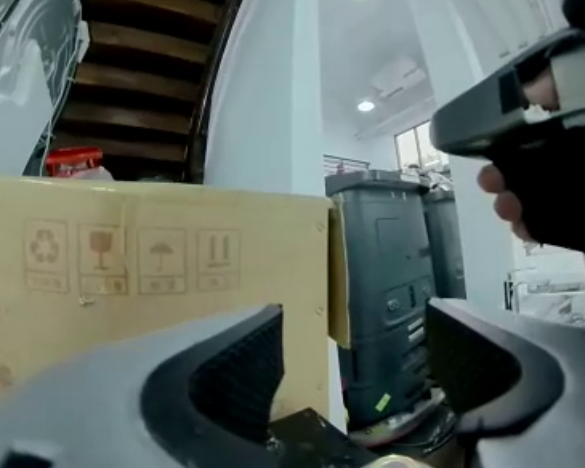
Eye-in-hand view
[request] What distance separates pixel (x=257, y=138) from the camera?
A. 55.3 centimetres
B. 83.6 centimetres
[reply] B
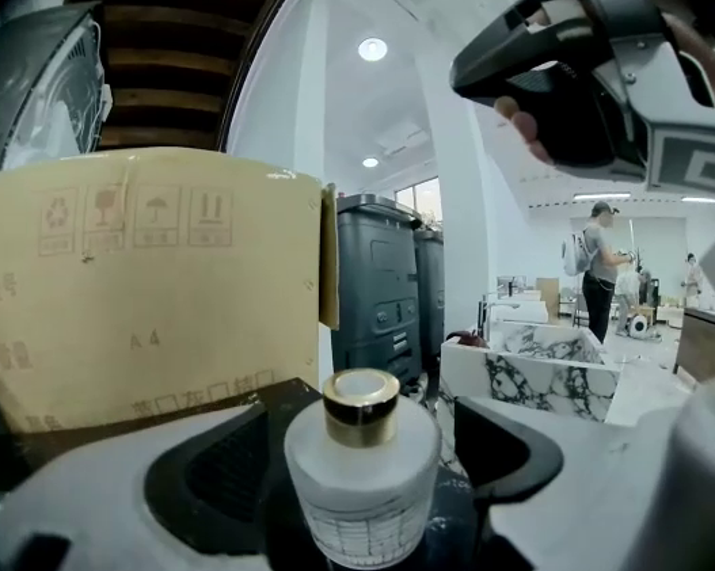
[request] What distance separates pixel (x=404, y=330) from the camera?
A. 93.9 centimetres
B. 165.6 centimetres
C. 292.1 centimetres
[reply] A
